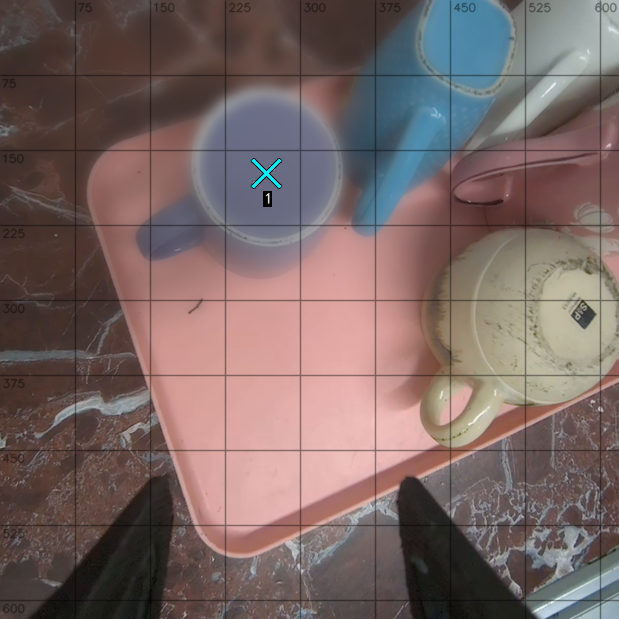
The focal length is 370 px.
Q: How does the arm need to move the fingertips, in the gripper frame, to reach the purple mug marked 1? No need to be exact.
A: 1 centimetre left, 6 centimetres up, 12 centimetres forward
